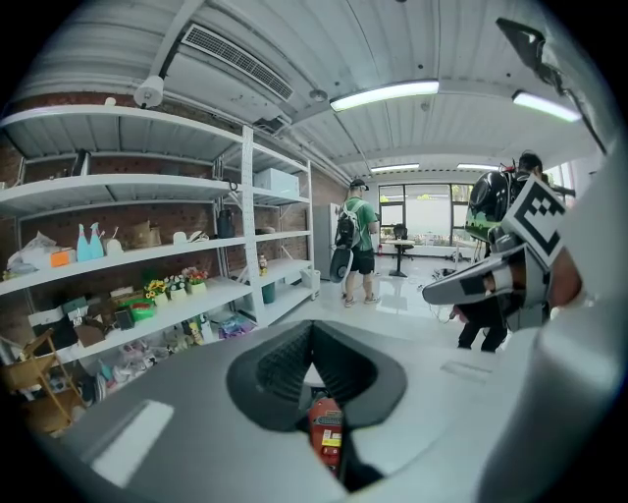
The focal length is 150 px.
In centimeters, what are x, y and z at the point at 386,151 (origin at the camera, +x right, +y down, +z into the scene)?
(163.3, -227.3, 276.2)

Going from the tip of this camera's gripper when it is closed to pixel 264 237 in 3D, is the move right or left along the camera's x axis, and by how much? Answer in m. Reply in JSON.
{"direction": "left", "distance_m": 0.425}

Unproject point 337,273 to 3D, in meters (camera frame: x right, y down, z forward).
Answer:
(0.274, 0.241, 1.693)

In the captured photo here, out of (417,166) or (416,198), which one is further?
(416,198)

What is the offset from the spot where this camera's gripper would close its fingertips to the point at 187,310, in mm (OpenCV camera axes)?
(-792, 310, 620)

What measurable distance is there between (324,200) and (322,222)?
1.163 meters

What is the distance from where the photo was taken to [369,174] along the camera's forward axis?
14.650 feet

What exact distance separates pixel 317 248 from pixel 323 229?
368 mm

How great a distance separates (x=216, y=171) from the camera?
1266 millimetres

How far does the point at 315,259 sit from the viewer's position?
282.2cm

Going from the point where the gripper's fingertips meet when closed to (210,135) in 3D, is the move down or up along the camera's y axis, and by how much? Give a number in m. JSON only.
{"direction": "up", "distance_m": 0.907}

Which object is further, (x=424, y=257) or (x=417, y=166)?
(x=424, y=257)

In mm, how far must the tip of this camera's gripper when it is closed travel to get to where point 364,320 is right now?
1677

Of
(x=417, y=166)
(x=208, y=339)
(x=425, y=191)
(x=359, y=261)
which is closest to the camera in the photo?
(x=208, y=339)

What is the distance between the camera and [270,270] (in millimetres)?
1582

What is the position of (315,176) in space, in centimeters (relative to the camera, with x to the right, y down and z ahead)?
(4.7, -171.8, 310.9)

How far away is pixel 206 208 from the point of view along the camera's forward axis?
1.293m

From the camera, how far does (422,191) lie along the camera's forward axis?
4134 mm

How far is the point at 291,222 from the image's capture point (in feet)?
8.196

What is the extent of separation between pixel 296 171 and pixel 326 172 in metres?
1.932

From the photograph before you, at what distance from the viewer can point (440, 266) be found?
10.525ft

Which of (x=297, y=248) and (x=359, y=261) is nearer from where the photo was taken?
(x=359, y=261)

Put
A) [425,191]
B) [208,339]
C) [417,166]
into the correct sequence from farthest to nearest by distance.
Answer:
[425,191], [417,166], [208,339]

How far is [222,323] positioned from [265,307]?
1.705 feet

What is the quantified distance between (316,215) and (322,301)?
148.3 centimetres

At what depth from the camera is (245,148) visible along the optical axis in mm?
969

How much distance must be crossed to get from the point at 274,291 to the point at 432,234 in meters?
5.205
